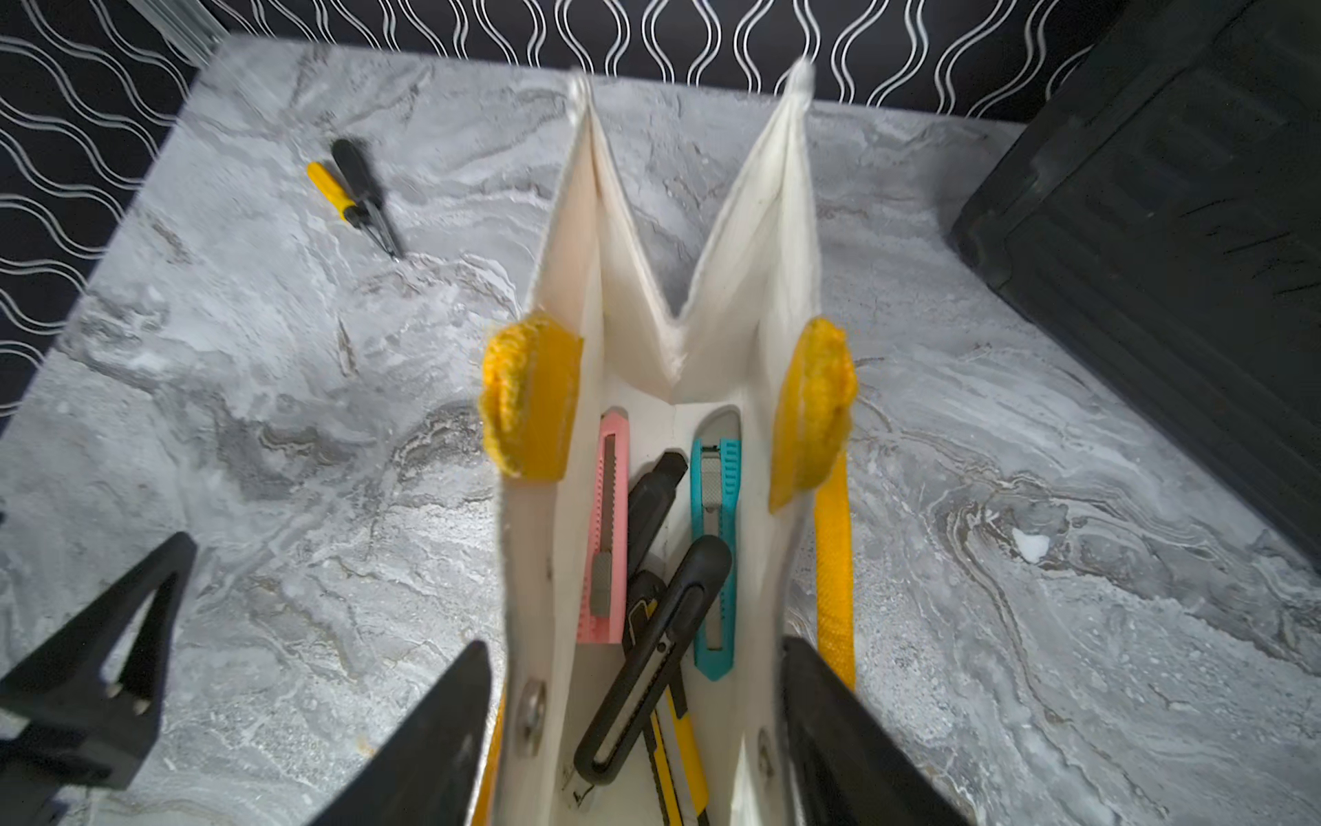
To grasp the black art knife at (680,615), the gripper must open about 3 cm.
The segment joining the teal cutter at (728,485) and the pink cutter at (607,528) has a length of 8 cm.
The distance between the camera and the black art knife at (680,615) comes out to 27 cm.
